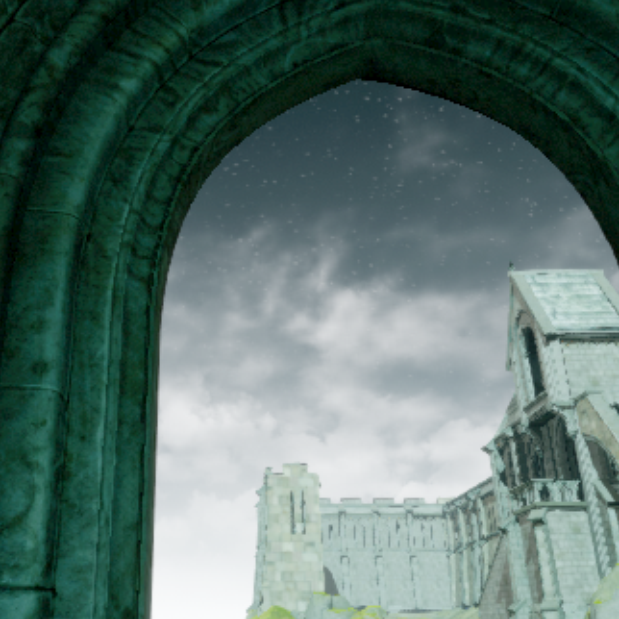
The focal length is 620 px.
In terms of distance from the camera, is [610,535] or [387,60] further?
[610,535]

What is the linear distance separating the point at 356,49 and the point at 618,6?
67cm

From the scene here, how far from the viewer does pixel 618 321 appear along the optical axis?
39.0 meters

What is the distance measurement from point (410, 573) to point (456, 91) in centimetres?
7009

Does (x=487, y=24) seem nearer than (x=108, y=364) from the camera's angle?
No

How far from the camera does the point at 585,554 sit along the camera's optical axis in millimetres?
32945

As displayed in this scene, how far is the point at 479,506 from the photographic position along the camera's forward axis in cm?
5944

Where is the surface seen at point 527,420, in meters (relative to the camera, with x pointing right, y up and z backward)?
(12.98, -7.08, -39.56)

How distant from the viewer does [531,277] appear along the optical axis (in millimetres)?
42317

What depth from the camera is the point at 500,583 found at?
38161mm

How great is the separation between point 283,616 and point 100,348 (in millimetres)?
52753

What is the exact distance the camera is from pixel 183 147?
181 centimetres

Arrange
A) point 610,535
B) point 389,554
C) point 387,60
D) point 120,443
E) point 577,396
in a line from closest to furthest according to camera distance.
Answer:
point 120,443 → point 387,60 → point 610,535 → point 577,396 → point 389,554

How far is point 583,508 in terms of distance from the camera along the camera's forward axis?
34052mm

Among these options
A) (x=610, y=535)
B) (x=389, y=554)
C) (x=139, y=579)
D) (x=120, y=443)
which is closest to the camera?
(x=139, y=579)

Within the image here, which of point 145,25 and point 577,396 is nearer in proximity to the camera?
point 145,25

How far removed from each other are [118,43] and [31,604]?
1458mm

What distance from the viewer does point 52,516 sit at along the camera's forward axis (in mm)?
1186

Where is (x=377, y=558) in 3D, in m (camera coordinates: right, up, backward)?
(7.31, -27.11, -64.97)

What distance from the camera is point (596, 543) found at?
108ft

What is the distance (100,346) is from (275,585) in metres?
54.7

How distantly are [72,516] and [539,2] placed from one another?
6.15 feet

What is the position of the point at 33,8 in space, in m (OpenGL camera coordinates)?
(-0.69, 0.73, -1.58)
